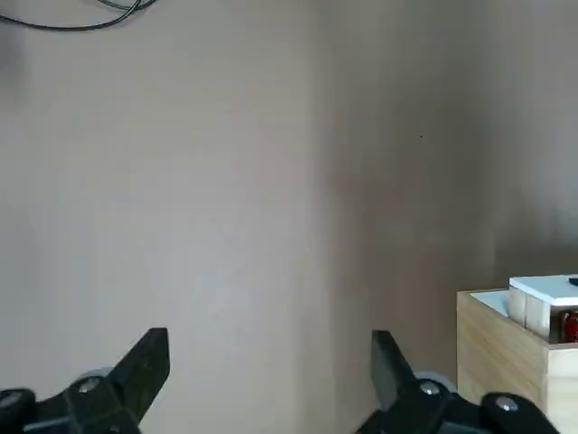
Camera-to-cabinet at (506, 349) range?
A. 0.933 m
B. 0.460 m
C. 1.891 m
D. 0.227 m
B.
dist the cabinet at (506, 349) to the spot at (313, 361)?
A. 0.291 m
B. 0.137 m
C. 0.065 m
A.
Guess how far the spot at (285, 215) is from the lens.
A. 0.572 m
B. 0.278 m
A.
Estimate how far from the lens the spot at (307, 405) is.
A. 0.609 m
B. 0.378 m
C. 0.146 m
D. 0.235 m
A.
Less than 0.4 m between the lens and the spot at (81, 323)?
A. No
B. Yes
A.
